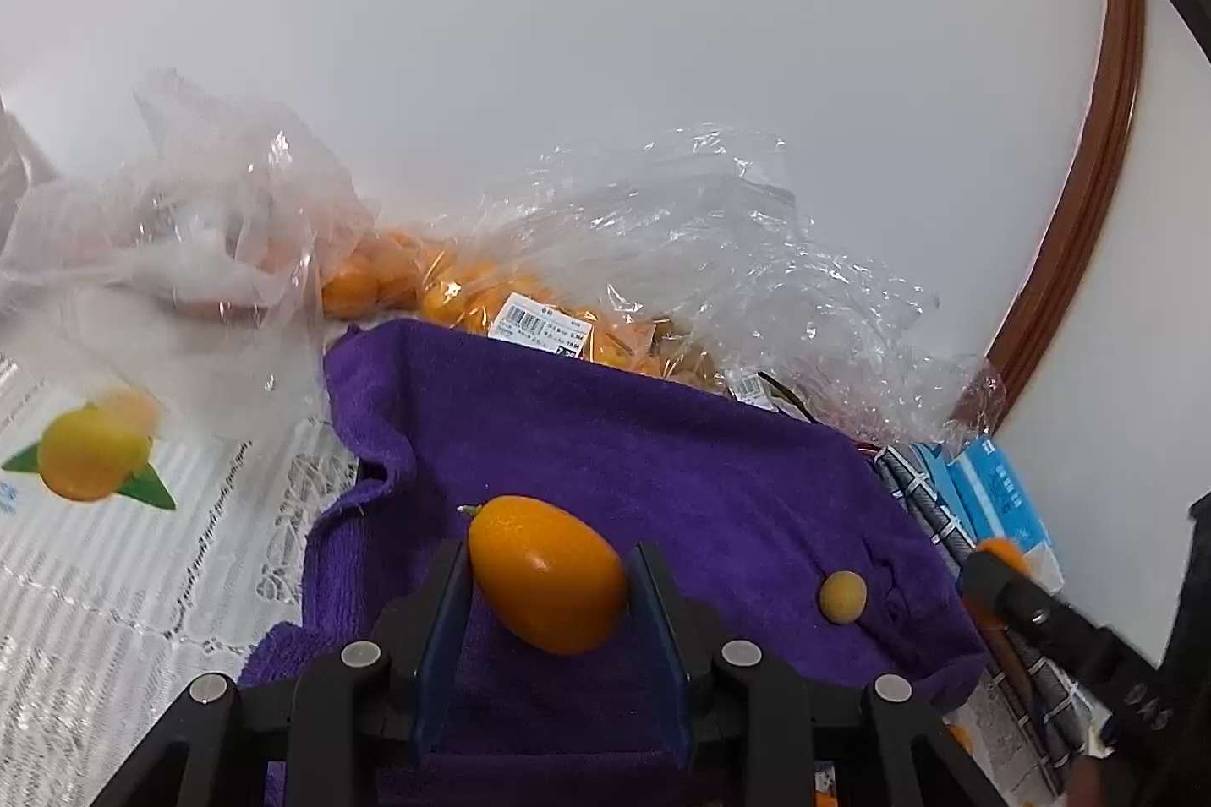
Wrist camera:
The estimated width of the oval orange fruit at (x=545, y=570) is 4.1 centimetres.
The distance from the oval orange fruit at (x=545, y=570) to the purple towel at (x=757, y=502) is 22.3 centimetres.
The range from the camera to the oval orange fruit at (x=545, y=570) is 11.1 centimetres.
